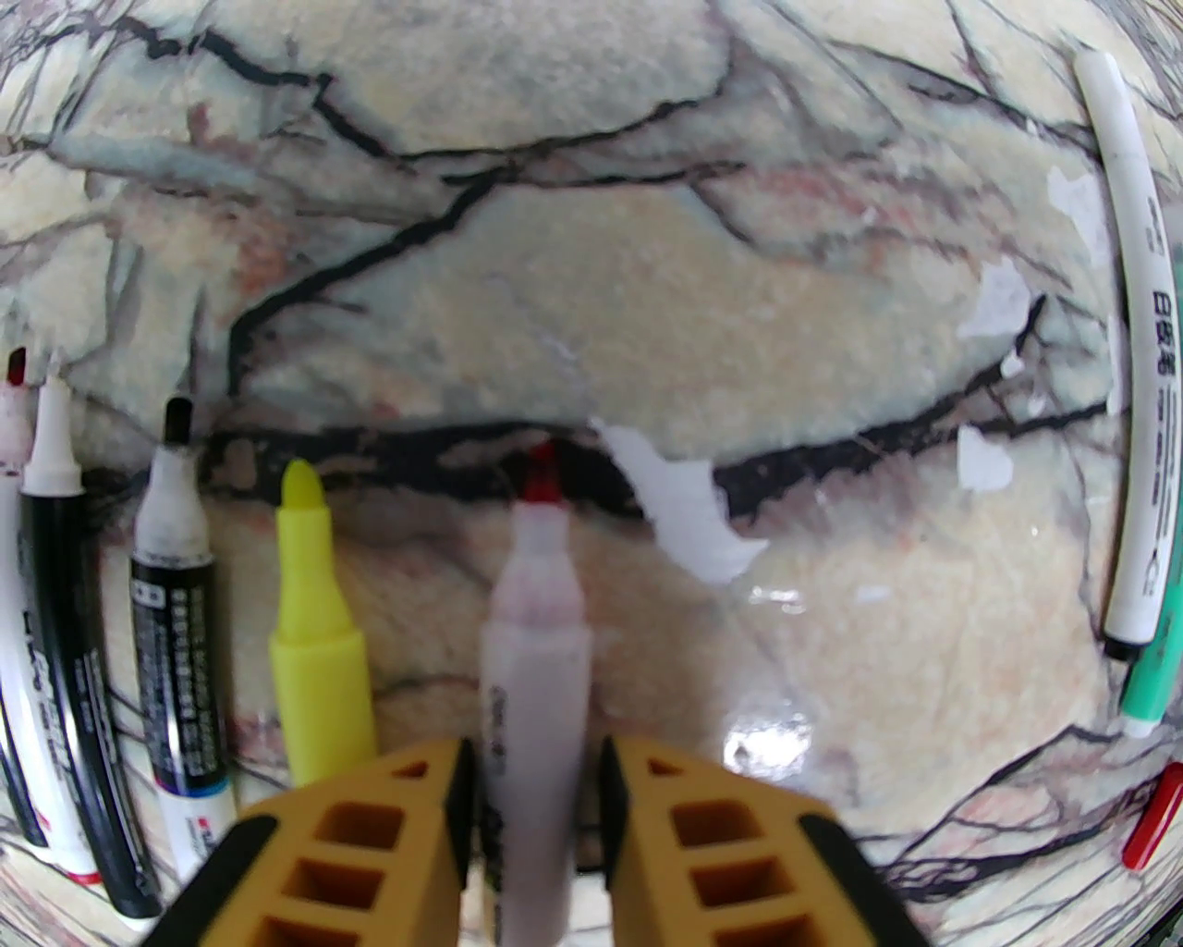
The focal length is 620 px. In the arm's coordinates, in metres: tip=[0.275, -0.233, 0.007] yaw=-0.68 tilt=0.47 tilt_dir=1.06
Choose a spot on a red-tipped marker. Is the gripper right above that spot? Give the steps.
Red-tipped marker: at (536, 629)
Where the gripper would land: (506, 739)
Offset right in the image: about 0.005 m
Offset up in the image: about 0.024 m
Image right, in the arm's axes = (cos(yaw), sin(yaw)) = (cos(-0.68), sin(-0.68)) = (0.778, -0.629)
Image up, in the arm's axes = (-sin(yaw), cos(yaw)) = (0.629, 0.778)
Move = offset right * image right + offset up * image up = 0.005 * (0.778, -0.629) + 0.024 * (0.629, 0.778) = (0.019, 0.016) m
New position = tip + move = (0.275, -0.233) + (0.019, 0.016) = (0.294, -0.217) m
Length of the move = sqrt(0.019^2 + 0.016^2) = 0.025 m
Lined up (within 0.02 m)? 0.025 >= 0.02, so no
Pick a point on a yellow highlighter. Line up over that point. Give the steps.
Yellow highlighter: at (314, 610)
Where the gripper would land: (506, 739)
Offset right in the image: about -0.026 m
Offset up in the image: about 0.024 m
Image right, in the arm's axes = (cos(yaw), sin(yaw)) = (cos(-0.68), sin(-0.68)) = (0.778, -0.629)
Image up, in the arm's axes = (-sin(yaw), cos(yaw)) = (0.629, 0.778)
Move = offset right * image right + offset up * image up = -0.026 * (0.778, -0.629) + 0.024 * (0.629, 0.778) = (-0.005, 0.035) m
New position = tip + move = (0.275, -0.233) + (-0.005, 0.035) = (0.270, -0.198) m
Length of the move = sqrt((-0.005)^2 + 0.035^2) = 0.035 m
Lined up before the move (within 0.02 m)? 0.035 >= 0.02, so no
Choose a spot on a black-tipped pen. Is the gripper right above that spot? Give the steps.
Black-tipped pen: at (171, 518)
Where the gripper would land: (506, 739)
Offset right in the image: about -0.051 m
Offset up in the image: about 0.036 m
Image right, in the arm's axes = (cos(yaw), sin(yaw)) = (cos(-0.68), sin(-0.68)) = (0.778, -0.629)
Image up, in the arm's axes = (-sin(yaw), cos(yaw)) = (0.629, 0.778)
Move = offset right * image right + offset up * image up = -0.051 * (0.778, -0.629) + 0.036 * (0.629, 0.778) = (-0.017, 0.060) m
New position = tip + move = (0.275, -0.233) + (-0.017, 0.060) = (0.258, -0.173) m
Length of the move = sqrt((-0.017)^2 + 0.060^2) = 0.062 m
Lined up (within 0.02 m)? 0.062 >= 0.02, so no
